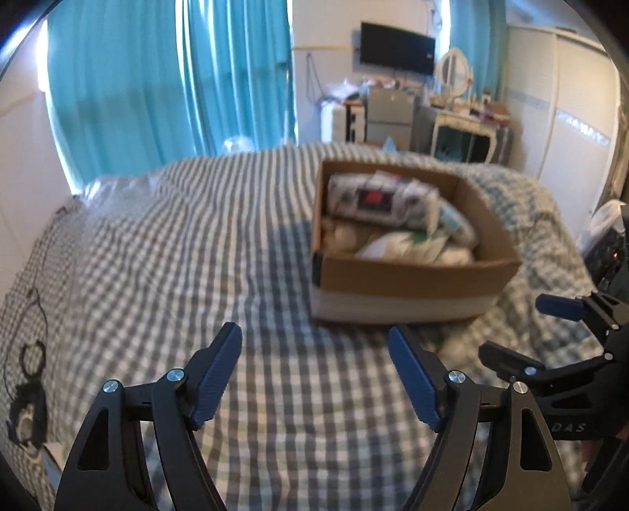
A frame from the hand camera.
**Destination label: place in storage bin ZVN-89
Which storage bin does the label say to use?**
Bin ZVN-89

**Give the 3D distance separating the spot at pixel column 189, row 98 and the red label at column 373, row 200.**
2105 mm

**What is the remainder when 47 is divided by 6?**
The remainder is 5, because 6 times 7 is 42 and 47 minus 42 is 5.

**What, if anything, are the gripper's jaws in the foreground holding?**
The gripper's jaws are open and not holding anything.

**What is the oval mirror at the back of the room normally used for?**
It is normally used for looking at your own reflection, such as when doing hair or makeup.

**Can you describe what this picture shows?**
Black gripper jaws with blue pads reach over a bed with a checkered cover, where an open box holds packaged items, in a bedroom with turquoise curtains, a wall-mounted screen and a dressing table.

